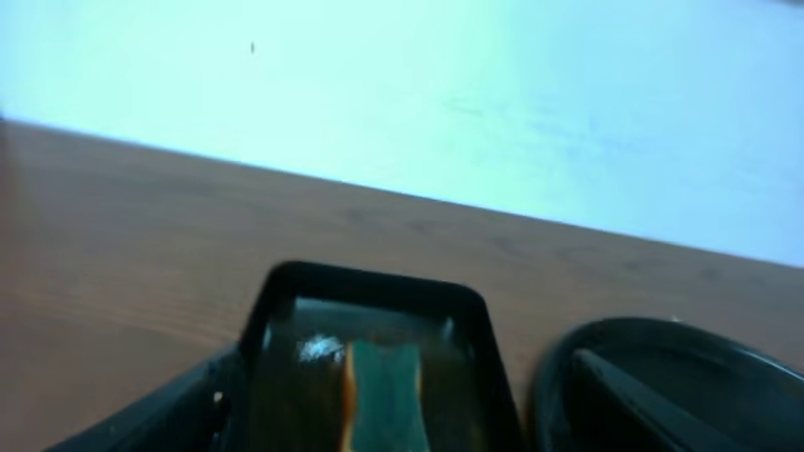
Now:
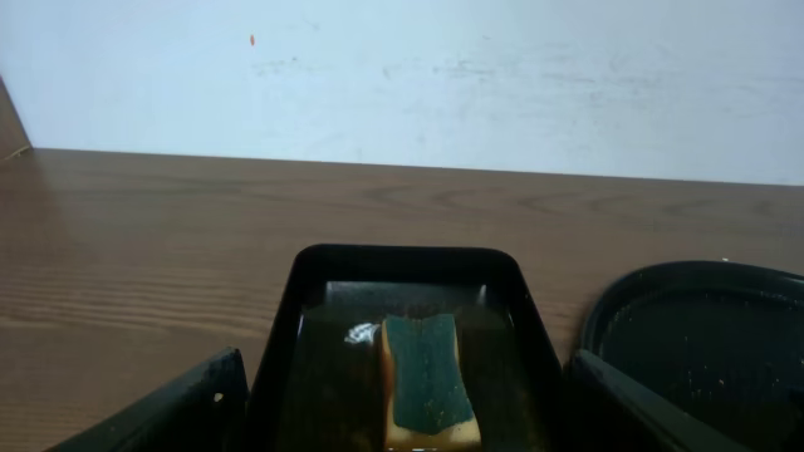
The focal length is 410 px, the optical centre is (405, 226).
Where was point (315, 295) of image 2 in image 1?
[284, 310]
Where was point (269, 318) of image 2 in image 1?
[233, 329]
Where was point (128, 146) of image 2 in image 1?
[106, 130]
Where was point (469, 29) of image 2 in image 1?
[464, 71]
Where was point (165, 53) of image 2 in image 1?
[161, 44]
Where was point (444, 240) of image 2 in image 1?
[416, 269]
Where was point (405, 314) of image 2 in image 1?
[371, 339]
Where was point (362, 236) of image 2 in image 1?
[336, 255]
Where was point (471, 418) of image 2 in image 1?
[425, 450]
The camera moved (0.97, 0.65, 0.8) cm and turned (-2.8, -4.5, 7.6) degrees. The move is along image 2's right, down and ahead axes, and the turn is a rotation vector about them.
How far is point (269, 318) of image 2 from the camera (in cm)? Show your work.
Same point in image 1: (233, 329)
Lens distortion: small
Corrected for the turn = (233, 329) rotated by (2.8, 4.5, -7.6) degrees = (284, 324)
Disparity in x = 284 − 269 = 15 px
Pixels from centre = 284 − 405 = -121 px
Depth = (focal length × move right − pixels from centre × move ahead) ÷ disparity = (410 × 0.97 − (-121) × 0.8) ÷ 15 = (397.7 − (-96.8)) ÷ 15 = 494.5 ÷ 15 = 33.0 cm
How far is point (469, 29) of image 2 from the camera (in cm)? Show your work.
Same point in image 1: (464, 71)
Lens distortion: small
Corrected for the turn = (464, 71) rotated by (2.8, 4.5, -7.6) degrees = (476, 37)
Disparity in y = 37 − 29 = 8 px, too small to triangulate
Estimated depth ≈ 51.2 cm
